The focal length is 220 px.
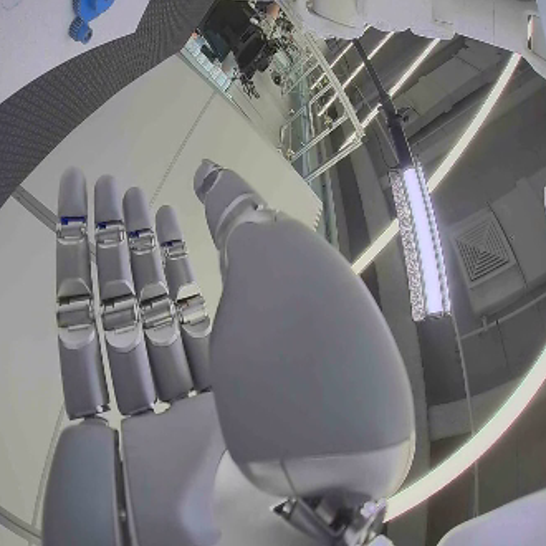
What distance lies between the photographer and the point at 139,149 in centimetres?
99.5

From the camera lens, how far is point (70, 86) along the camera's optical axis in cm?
16.6

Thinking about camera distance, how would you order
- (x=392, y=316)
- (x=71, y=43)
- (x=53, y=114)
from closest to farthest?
1. (x=71, y=43)
2. (x=53, y=114)
3. (x=392, y=316)

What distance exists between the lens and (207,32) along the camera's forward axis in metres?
1.343

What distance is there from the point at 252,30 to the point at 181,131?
984 millimetres

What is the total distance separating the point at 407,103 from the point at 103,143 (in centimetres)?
397.5

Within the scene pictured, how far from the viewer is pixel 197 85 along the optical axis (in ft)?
3.602

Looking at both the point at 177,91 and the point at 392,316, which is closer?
the point at 177,91

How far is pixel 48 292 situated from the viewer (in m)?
0.649

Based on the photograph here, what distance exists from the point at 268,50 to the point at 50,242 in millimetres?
2006

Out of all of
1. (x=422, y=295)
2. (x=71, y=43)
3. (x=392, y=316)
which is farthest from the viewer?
(x=392, y=316)

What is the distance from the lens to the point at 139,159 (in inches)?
39.46

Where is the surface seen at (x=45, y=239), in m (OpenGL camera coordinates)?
(-0.938, 0.102, -0.619)

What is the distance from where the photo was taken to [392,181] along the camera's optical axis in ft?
2.118

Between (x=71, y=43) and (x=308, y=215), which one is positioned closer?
(x=71, y=43)

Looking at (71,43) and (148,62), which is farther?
(148,62)

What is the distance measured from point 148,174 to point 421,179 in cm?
123.5

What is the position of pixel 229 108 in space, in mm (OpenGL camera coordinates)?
(-244, 799, -1199)

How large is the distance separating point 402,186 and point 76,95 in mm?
813

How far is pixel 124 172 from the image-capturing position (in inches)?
37.23

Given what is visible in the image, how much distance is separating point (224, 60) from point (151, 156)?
1084 millimetres

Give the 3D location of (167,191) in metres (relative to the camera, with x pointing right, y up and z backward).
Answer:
(-0.581, 0.368, -1.129)

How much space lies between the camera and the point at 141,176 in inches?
40.03
